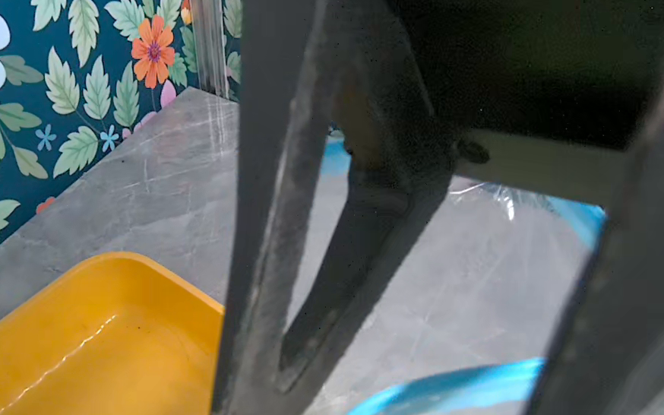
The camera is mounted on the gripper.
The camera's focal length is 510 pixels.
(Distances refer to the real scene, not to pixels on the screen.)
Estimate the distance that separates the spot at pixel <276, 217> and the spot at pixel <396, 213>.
Approx. 4.1 centimetres.
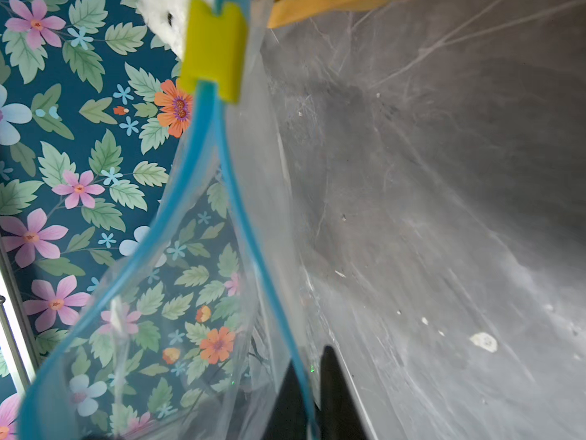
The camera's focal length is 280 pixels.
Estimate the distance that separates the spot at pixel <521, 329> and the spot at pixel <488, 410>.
Approx. 5.1 centimetres.
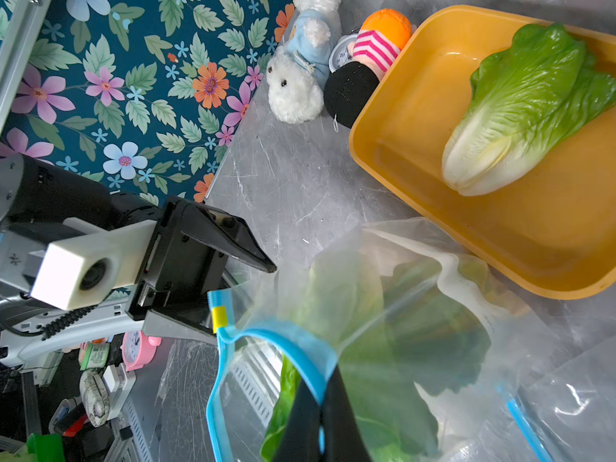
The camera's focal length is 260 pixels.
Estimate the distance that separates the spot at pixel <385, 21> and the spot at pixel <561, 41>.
Approx. 22.0 centimetres.
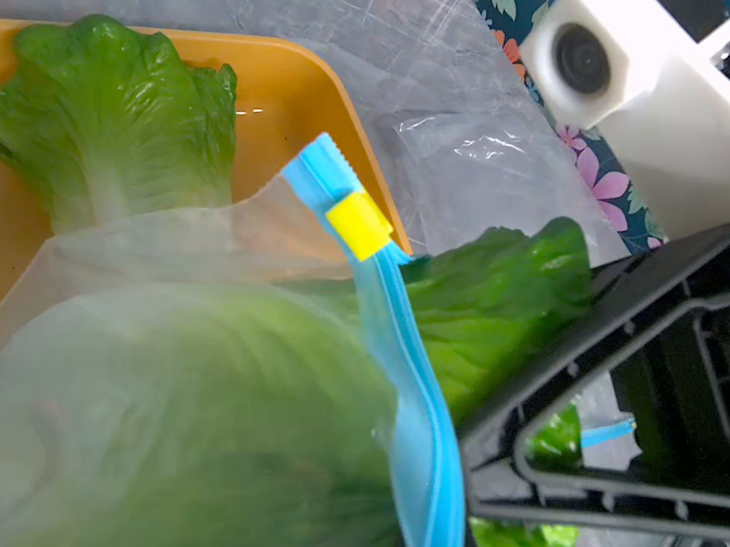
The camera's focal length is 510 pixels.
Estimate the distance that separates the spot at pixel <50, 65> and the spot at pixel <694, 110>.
Approx. 34.1 centimetres.
